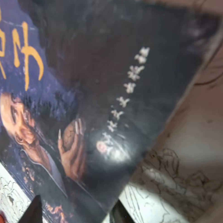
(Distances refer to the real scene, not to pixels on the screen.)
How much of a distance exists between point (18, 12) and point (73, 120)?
0.060 meters

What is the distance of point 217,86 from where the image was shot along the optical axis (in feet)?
0.256

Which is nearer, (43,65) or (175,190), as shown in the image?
(43,65)

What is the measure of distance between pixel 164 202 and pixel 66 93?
8.6 centimetres

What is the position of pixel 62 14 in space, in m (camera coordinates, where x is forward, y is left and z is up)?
(0.061, 0.020, 0.037)

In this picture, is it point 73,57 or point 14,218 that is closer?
point 73,57

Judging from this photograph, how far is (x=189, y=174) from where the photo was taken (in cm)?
9.2

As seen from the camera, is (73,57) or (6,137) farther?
(6,137)

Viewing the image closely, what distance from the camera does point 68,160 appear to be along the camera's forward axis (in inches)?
3.52

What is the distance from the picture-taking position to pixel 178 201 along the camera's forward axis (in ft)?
0.324

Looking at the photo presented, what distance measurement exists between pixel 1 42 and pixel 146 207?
5.47 inches

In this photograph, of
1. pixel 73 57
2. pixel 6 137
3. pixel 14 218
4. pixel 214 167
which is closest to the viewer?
pixel 73 57

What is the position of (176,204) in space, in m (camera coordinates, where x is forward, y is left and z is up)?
(0.100, -0.036, -0.051)

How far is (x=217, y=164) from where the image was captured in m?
0.086

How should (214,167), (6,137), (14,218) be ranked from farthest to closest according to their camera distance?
(14,218) > (6,137) > (214,167)

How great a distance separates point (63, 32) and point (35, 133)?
0.066m

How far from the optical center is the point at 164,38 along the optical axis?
0.060 metres

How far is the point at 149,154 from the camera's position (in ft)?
0.319

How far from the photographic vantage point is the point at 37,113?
9.0 centimetres

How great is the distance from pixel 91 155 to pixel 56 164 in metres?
0.033

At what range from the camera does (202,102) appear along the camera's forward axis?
0.081 m

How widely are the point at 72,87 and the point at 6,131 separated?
3.59 inches

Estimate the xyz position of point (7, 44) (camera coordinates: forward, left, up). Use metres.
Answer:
(0.083, 0.064, 0.039)
